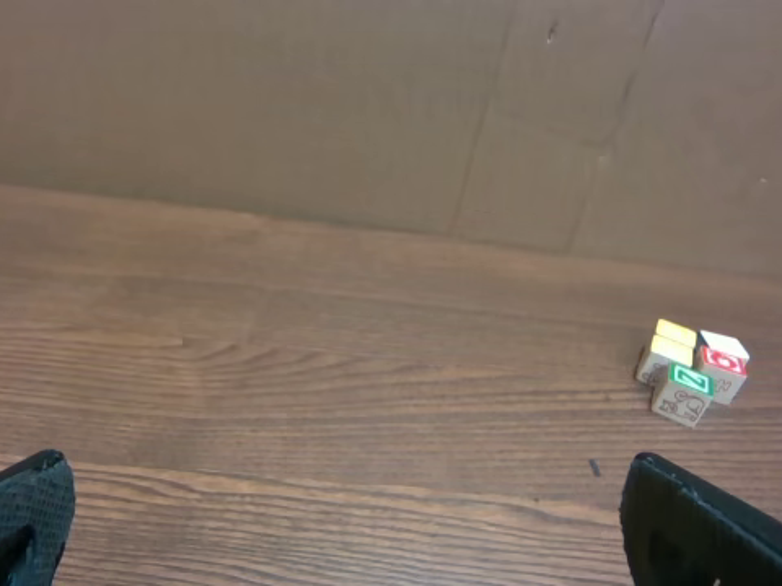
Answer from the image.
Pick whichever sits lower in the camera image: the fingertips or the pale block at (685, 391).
In the camera image, the fingertips appear lower than the pale block at (685, 391).
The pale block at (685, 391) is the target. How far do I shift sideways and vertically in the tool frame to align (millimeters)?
It's 247 mm right and 156 mm down in the gripper's frame.
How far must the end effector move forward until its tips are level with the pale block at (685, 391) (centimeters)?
Looks like 23.7 cm.
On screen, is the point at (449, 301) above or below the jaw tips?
The point at (449, 301) appears above the jaw tips in the shot.
